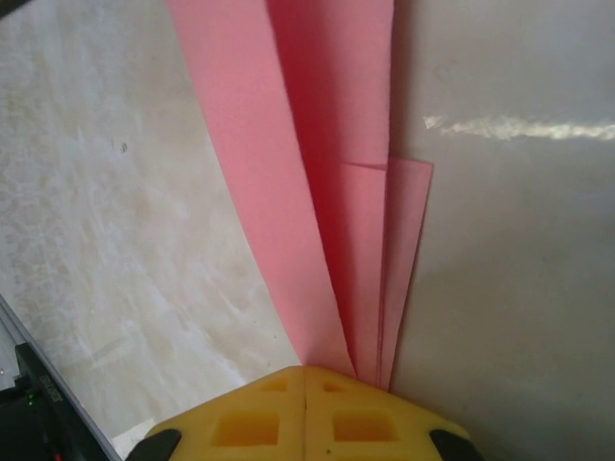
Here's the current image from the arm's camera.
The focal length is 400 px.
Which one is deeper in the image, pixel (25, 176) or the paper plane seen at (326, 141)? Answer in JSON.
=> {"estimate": "pixel (25, 176)"}
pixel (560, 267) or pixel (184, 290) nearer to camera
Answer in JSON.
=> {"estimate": "pixel (560, 267)"}
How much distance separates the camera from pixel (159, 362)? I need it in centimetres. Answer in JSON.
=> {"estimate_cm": 15.5}
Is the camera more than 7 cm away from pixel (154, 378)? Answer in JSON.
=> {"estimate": true}
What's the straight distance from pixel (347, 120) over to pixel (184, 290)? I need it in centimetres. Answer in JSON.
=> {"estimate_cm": 8.5}
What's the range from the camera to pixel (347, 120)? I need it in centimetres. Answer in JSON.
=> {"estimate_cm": 6.9}
